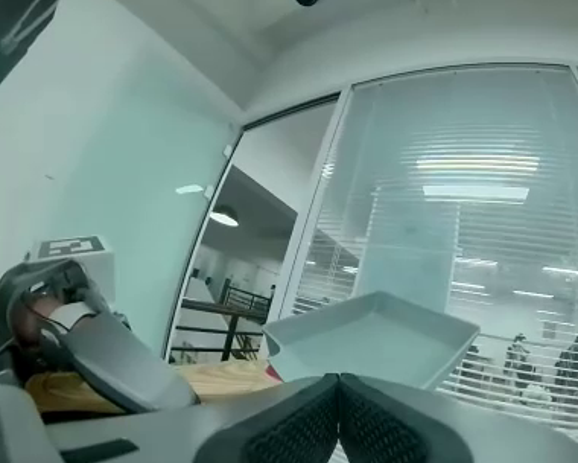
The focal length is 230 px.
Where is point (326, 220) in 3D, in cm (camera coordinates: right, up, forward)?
(14.0, 4.5, 87.0)

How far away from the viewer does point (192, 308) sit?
1.71 metres

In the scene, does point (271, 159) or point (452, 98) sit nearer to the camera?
point (452, 98)

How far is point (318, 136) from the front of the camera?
5.471 feet

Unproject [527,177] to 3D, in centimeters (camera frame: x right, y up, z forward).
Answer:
(68.6, 18.8, 45.7)

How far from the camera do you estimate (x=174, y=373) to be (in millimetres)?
94

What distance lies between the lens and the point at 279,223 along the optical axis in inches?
96.01

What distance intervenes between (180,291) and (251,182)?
0.98 meters

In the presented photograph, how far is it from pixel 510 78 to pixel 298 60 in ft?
5.02

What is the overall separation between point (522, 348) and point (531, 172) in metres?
0.51

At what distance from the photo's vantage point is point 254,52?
78.14 inches

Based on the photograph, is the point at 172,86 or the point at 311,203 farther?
the point at 172,86

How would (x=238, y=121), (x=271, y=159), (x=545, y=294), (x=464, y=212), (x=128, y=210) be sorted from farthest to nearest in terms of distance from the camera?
(x=271, y=159)
(x=238, y=121)
(x=128, y=210)
(x=464, y=212)
(x=545, y=294)

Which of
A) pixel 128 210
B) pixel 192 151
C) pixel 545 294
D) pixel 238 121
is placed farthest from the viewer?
pixel 238 121

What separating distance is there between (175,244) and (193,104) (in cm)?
92.3

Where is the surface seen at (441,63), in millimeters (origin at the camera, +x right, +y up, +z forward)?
(641, 793, 786)

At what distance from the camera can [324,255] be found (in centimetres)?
81.6

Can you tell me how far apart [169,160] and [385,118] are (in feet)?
4.08

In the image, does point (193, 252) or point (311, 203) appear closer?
point (311, 203)

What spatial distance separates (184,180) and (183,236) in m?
0.35

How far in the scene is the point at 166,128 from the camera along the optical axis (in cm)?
136.3

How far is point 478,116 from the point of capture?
62.4cm

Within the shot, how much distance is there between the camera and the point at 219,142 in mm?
1599
